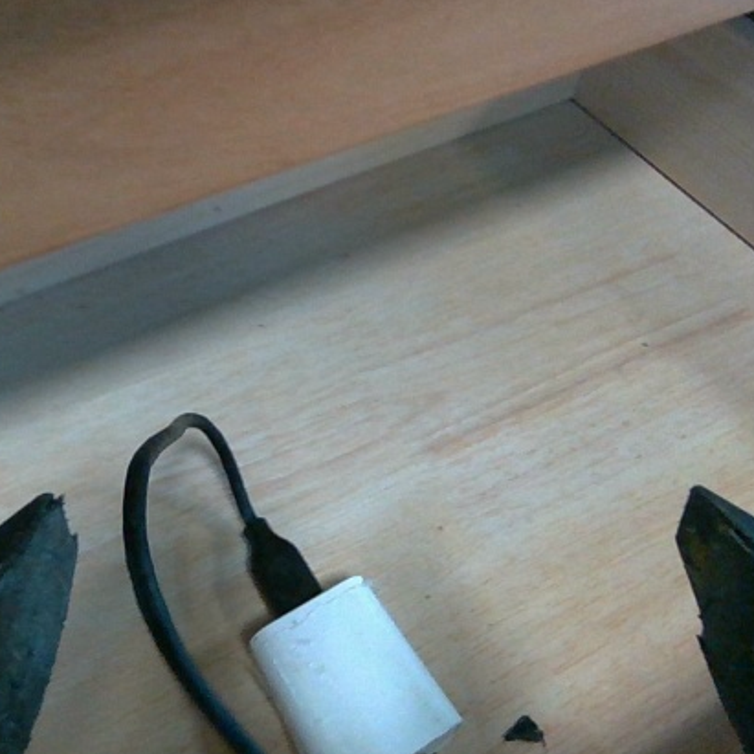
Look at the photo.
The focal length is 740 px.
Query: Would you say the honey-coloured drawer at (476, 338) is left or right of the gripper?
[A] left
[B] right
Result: B
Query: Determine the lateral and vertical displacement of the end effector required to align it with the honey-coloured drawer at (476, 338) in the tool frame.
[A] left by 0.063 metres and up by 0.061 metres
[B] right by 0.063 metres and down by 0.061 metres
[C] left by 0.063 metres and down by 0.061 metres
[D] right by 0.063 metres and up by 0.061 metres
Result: B
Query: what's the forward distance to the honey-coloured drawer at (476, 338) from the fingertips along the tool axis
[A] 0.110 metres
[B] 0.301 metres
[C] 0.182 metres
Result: C
